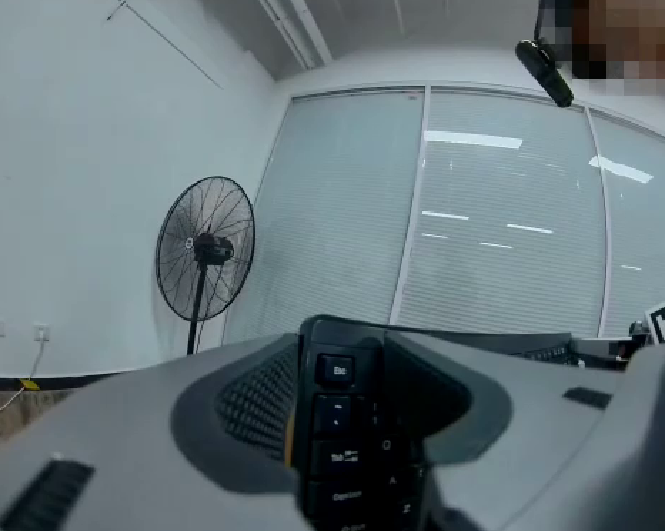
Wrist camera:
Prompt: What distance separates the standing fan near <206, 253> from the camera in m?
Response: 1.0 m

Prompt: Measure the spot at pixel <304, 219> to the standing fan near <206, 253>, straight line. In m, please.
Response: 0.6 m

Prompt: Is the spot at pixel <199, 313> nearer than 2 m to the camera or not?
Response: Yes

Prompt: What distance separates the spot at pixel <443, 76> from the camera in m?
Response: 1.0 m

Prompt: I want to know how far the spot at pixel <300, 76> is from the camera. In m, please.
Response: 1.4 m

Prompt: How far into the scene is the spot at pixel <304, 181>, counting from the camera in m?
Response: 1.3 m

